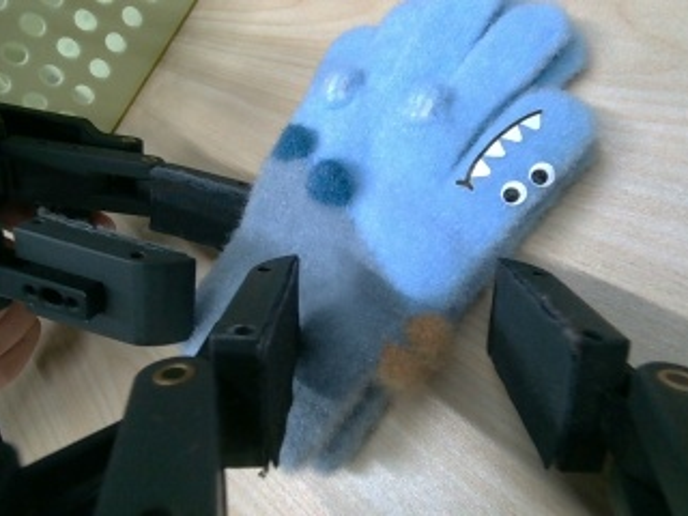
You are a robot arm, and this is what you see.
What depth does the camera see the point at (x=661, y=347) at (inches)? 3.6
Is the point at (x=594, y=149) at a shallower depth than the point at (x=271, y=134)? Yes.
does the point at (x=577, y=142) exceed 8.3 inches in distance from the camera No.
Give me the depth of the point at (x=192, y=443). In inches, please. 2.1
what depth is the point at (x=26, y=302) at
In inches, please. 4.2
